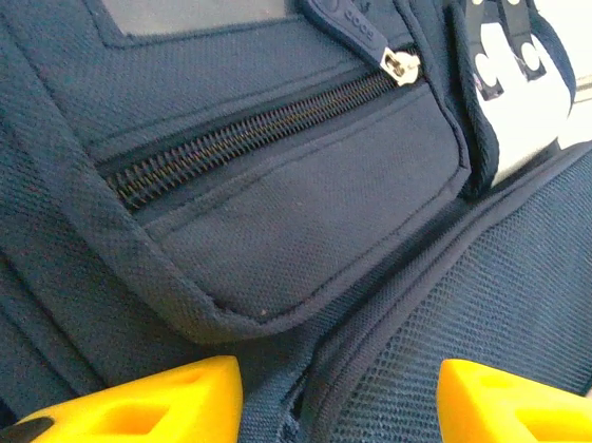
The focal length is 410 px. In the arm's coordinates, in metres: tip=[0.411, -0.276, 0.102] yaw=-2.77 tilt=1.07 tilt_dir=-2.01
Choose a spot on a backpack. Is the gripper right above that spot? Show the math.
Backpack: pixel (224, 187)
Going straight down, the gripper lands at: (340, 379)
Error right in the image ≈ -0.029 m
Error up in the image ≈ 0.040 m
Image right, in the arm's axes = (cos(yaw), sin(yaw)) = (cos(-2.77), sin(-2.77)) = (-0.932, -0.363)
Image up, in the arm's axes = (-sin(yaw), cos(yaw)) = (0.363, -0.932)
Move = error right × image right + error up × image up = -0.029 × (-0.932, -0.363) + 0.040 × (0.363, -0.932) = (0.042, -0.027) m
Goal = tip + move = (0.411, -0.276) + (0.042, -0.027) = (0.453, -0.303) m
Distance to move = √(0.042² + (-0.027)²) = 0.050 m
Lined up (within 0.02 m)? 0.050 ≥ 0.02, so no
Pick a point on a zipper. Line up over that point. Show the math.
Zipper: pixel (167, 169)
Going straight down, the gripper lands at: (340, 379)
Error right in the image ≈ -0.039 m
Error up in the image ≈ 0.042 m
Image right, in the arm's axes = (cos(yaw), sin(yaw)) = (cos(-2.77), sin(-2.77)) = (-0.932, -0.363)
Image up, in the arm's axes = (-sin(yaw), cos(yaw)) = (0.363, -0.932)
Move = error right × image right + error up × image up = -0.039 × (-0.932, -0.363) + 0.042 × (0.363, -0.932) = (0.052, -0.025) m
Goal = tip + move = (0.411, -0.276) + (0.052, -0.025) = (0.463, -0.301) m
Distance to move = √(0.052² + (-0.025)²) = 0.058 m
Already lined up (within 0.02 m)? 0.058 ≥ 0.02, so no
